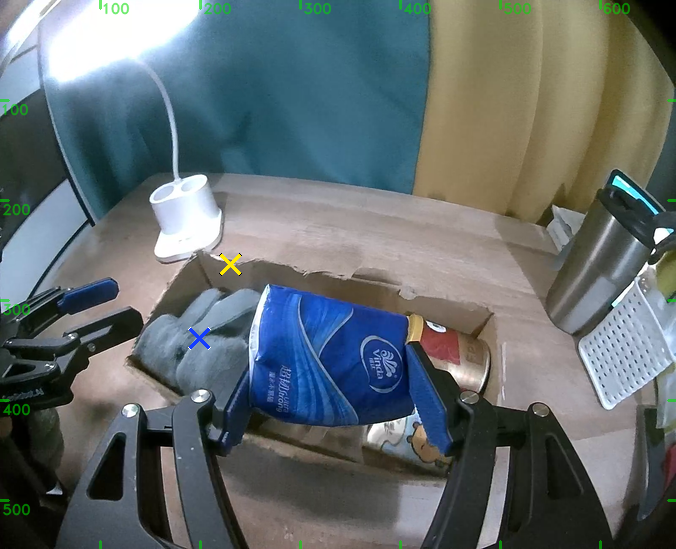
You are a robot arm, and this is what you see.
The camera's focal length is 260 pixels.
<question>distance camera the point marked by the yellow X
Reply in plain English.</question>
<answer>From where the picture was taken, the point marked by the yellow X is about 209mm away.</answer>
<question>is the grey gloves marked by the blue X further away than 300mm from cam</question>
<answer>No</answer>
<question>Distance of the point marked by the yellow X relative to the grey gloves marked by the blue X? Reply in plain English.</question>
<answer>Measured point to point, the grey gloves marked by the blue X and the point marked by the yellow X are 75mm apart.</answer>
